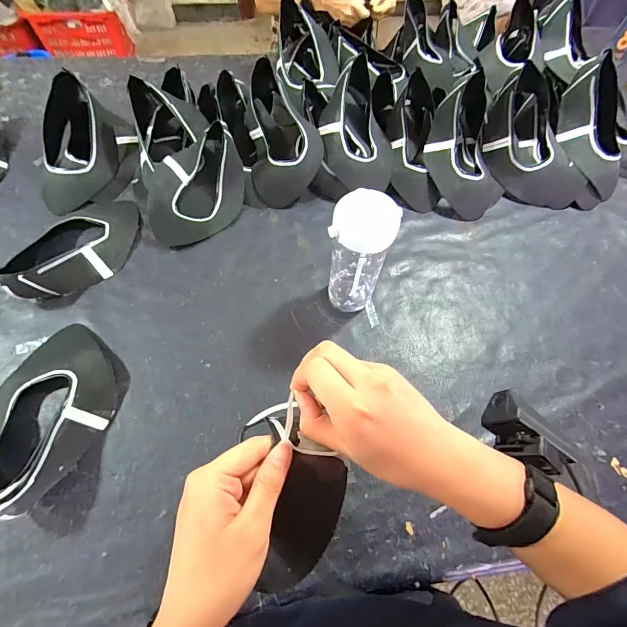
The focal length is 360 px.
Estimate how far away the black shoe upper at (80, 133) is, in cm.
71.1
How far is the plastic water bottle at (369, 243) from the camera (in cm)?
55.6
